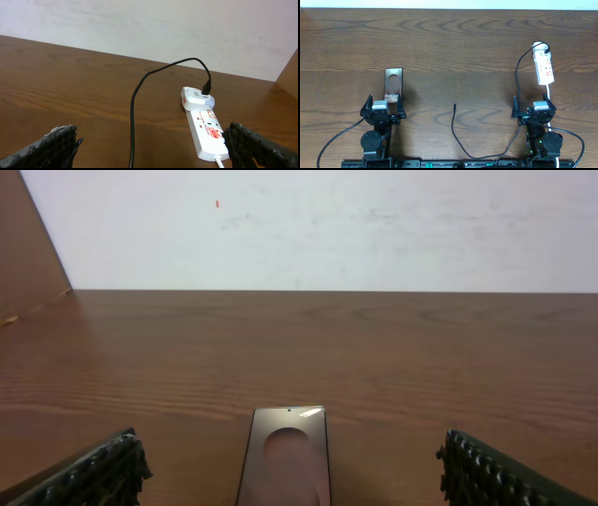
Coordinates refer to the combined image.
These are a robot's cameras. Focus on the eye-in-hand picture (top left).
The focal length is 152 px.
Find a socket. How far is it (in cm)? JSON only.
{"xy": [207, 130], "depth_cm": 29.9}
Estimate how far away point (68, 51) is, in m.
0.577
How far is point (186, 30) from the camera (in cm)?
55.8
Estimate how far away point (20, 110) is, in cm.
30.1
